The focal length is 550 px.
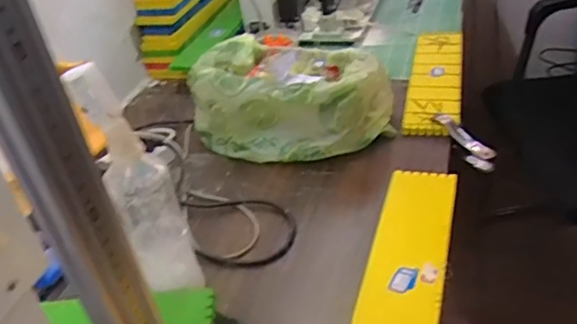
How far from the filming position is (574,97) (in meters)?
1.293

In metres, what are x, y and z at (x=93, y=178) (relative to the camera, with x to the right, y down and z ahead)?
(-0.109, 0.009, 0.305)

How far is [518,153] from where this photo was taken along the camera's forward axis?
1.334m

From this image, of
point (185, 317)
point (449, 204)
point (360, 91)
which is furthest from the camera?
point (360, 91)

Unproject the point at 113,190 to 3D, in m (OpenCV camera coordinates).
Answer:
(-0.160, 0.026, 0.500)

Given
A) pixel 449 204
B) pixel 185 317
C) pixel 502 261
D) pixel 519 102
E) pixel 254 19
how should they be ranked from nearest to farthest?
1. pixel 185 317
2. pixel 449 204
3. pixel 254 19
4. pixel 519 102
5. pixel 502 261

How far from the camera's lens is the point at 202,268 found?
64.2 centimetres

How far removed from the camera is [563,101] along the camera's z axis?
1303 millimetres

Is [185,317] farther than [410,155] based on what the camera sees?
No

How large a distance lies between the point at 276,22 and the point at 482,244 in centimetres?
83.5

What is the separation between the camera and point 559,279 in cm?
149.1

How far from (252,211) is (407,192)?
20.1 centimetres

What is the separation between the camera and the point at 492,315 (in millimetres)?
1508

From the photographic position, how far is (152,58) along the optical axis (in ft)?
3.541

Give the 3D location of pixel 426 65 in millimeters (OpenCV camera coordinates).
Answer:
(237, -166, 944)

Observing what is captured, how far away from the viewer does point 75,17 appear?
947mm

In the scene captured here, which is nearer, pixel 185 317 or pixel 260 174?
pixel 185 317

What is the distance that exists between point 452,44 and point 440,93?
17.3 cm

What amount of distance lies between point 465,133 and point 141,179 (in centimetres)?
45.5

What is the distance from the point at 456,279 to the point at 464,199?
0.784ft

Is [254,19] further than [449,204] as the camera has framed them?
Yes

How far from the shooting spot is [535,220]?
1.423 m

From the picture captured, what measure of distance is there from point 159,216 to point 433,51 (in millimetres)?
630
